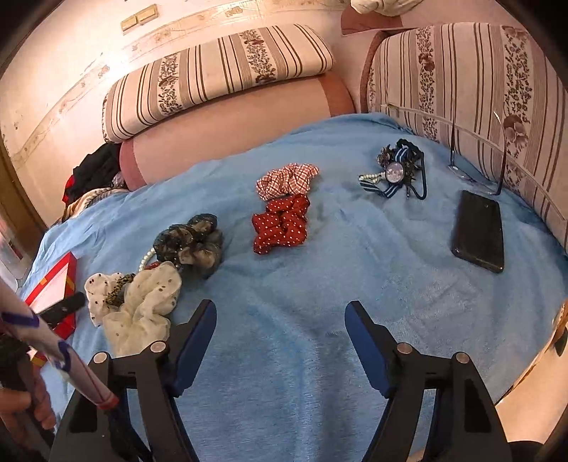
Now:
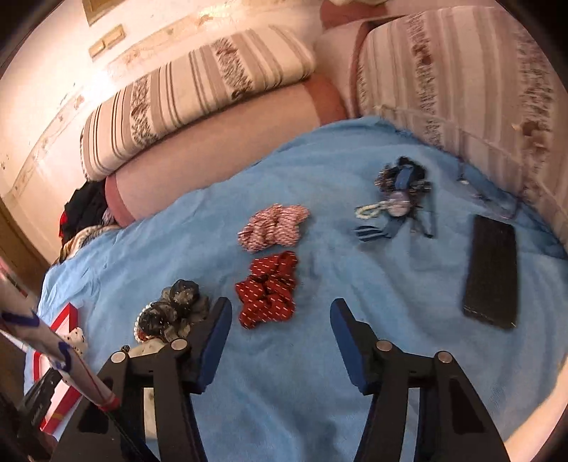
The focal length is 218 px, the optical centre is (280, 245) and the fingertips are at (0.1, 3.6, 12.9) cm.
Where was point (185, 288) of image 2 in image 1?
[204, 218]
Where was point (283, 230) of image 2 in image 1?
[297, 181]
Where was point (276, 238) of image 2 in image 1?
[291, 187]
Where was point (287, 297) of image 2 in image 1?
[301, 225]
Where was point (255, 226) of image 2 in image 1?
[272, 176]
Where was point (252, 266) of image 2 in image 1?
[269, 204]
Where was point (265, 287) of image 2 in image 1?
[280, 218]
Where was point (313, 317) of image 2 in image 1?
[323, 246]
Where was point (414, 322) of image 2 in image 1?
[412, 252]
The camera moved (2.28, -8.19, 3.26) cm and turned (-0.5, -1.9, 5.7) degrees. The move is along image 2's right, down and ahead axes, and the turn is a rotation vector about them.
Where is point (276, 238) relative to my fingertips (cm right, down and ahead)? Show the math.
Match in image 1: (291, 187)
Lens distortion: small
Without the rotation = (291, 187) rotated by (0.5, 1.9, -5.7) degrees = (292, 184)
Parallax in y = 184 - 238 = -54 px
Pixels from centre = 184 - 245 = -61 px
Depth = (focal length · move down - pixels from centre · move ahead) / parallax = (218 · (-8.19) - (-61) · 3.26) / (-54) = (-1785.42 - (-198.86)) / (-54) = -1586.56 / (-54) = 29.4 cm
Right of the camera = (x - centre x) · depth / focal length = (276 - 280) · 29.4 / 218 = -0.5 cm
Down from the camera = (y - centre y) · depth / focal length = (238 - 245) · 29.4 / 218 = -0.9 cm
Offset = (right, down, depth) - fingertips = (-0.5, -0.9, 29.4) - (0.1, 3.6, 12.9) = (-0.6, -4.5, 16.5) cm
Between the fingers? no
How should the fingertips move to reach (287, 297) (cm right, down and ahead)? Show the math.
Match in image 1: (301, 225)
Lens distortion: small
Without the rotation = (301, 225) rotated by (0.5, 1.9, -5.7) degrees = (306, 221)
Parallax in y = 221 - 297 = -76 px
Pixels from centre = 221 - 245 = -24 px
Depth = (focal length · move down - pixels from centre · move ahead) / parallax = (218 · (-8.19) - (-24) · 3.26) / (-76) = (-1785.42 - (-78.24)) / (-76) = -1707.18 / (-76) = 22.5 cm
Right of the camera = (x - centre x) · depth / focal length = (287 - 280) · 22.5 / 218 = 0.7 cm
Down from the camera = (y - centre y) · depth / focal length = (297 - 245) · 22.5 / 218 = 5.4 cm
Offset = (right, down, depth) - fingertips = (0.7, 5.4, 22.5) - (0.1, 3.6, 12.9) = (0.6, 1.8, 9.6) cm
Between the fingers? no
